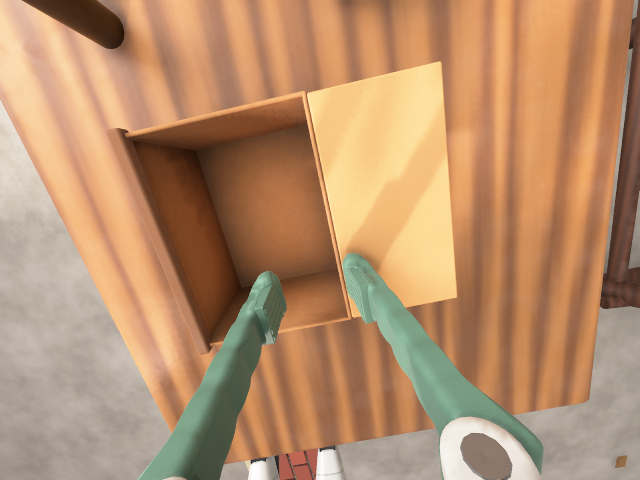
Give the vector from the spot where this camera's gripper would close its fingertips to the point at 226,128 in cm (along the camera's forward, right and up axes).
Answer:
(1.1, -6.5, 11.4)

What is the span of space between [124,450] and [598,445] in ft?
9.450

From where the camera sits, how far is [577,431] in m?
1.484

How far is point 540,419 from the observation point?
4.771 feet

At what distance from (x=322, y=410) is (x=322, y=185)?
1.076ft

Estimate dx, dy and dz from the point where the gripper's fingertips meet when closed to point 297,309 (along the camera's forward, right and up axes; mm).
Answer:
(41, -15, -29)

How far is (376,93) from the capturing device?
0.479 feet

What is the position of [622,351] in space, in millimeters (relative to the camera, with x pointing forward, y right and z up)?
(1328, 1624, -599)

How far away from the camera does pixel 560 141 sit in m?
0.251

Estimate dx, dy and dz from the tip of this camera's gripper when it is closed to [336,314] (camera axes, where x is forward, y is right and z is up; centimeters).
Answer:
(2.2, 1.7, -2.8)

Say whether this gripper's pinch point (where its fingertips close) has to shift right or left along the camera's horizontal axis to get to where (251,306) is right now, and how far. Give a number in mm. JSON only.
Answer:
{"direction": "left", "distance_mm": 34}

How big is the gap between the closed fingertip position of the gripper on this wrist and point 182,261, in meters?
0.102

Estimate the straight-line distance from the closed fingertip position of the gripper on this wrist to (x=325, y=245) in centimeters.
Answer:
10.4

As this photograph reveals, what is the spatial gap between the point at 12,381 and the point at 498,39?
91.56 inches

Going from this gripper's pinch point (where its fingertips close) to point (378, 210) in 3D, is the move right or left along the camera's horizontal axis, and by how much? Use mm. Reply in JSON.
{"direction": "right", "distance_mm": 43}

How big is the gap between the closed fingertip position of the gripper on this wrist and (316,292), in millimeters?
67

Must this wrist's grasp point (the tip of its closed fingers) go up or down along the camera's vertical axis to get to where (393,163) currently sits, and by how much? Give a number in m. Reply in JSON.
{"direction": "up", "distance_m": 0.080}

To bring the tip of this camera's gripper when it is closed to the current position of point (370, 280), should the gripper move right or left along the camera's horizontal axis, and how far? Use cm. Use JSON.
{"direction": "right", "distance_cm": 3.3}

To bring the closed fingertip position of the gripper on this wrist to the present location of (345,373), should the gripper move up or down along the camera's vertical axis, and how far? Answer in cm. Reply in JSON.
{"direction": "down", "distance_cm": 14.5}

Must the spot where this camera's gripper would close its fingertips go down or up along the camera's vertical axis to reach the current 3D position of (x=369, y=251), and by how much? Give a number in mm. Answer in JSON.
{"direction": "up", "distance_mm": 23}
